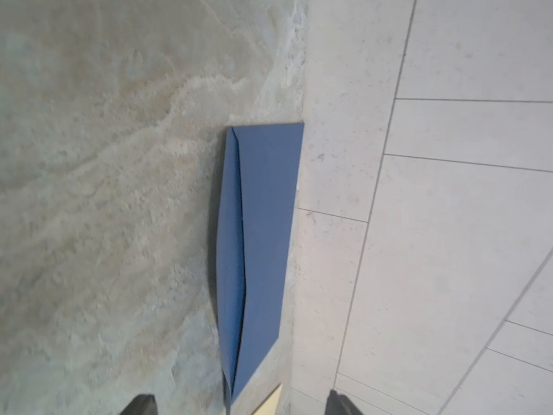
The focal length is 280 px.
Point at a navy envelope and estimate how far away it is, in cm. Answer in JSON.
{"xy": [261, 153], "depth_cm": 18.4}
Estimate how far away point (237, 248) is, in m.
0.19
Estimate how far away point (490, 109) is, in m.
0.21
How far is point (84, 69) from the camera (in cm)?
8.5
